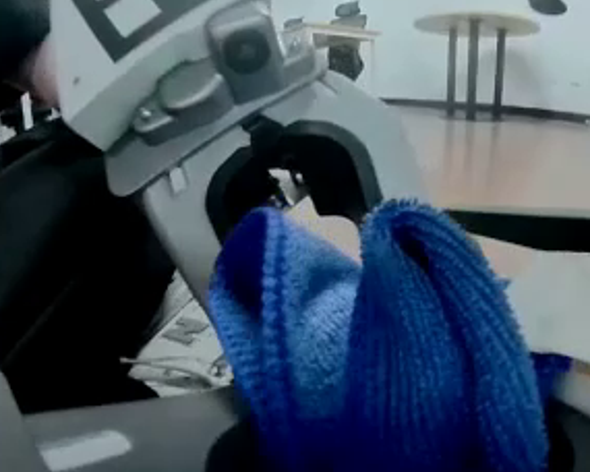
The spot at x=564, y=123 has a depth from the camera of 1625 mm.
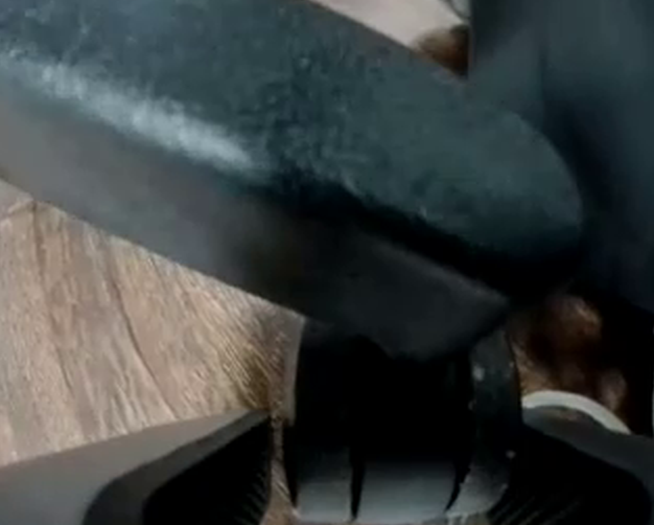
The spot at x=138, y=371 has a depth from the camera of 118 mm.
